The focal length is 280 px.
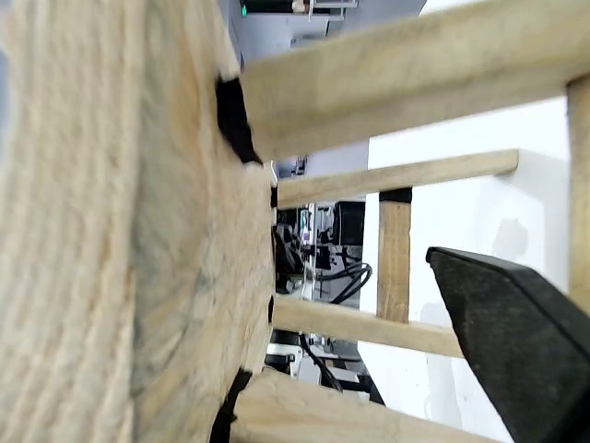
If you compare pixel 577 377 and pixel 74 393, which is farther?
pixel 74 393

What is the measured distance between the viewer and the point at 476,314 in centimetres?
7.4

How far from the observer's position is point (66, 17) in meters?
0.07

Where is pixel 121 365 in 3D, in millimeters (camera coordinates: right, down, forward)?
(-60, 44, 98)

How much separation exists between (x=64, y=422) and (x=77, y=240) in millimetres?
56

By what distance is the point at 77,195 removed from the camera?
8.5cm

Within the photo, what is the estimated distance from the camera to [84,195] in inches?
3.40

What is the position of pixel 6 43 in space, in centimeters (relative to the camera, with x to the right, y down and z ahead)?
(-7.1, -4.9, 6.6)

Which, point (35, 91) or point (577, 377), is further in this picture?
point (35, 91)

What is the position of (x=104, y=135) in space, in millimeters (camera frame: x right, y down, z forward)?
(-59, -33, 89)

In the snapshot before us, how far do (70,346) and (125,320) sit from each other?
0.02m

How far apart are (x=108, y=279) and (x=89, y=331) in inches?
0.68

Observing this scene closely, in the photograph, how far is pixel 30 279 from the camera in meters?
0.08

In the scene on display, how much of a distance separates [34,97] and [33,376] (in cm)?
7.8

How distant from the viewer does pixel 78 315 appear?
86 millimetres

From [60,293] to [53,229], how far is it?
0.02 m

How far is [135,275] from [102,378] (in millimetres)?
35

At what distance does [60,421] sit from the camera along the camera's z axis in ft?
0.28

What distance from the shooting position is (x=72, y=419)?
8.6 cm

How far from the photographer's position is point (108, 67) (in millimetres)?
88

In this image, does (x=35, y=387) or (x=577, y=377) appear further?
(x=35, y=387)
